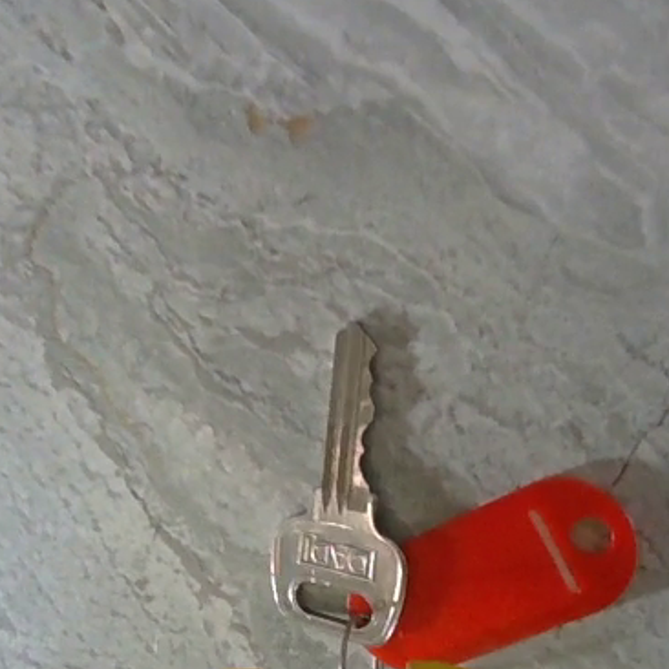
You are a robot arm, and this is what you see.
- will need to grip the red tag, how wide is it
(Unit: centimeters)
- 2.1 centimetres
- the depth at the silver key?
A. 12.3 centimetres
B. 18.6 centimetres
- A
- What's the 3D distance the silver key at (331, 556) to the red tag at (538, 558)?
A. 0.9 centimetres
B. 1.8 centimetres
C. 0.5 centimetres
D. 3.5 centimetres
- D
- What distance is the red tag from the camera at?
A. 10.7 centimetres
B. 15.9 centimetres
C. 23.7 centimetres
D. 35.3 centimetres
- A
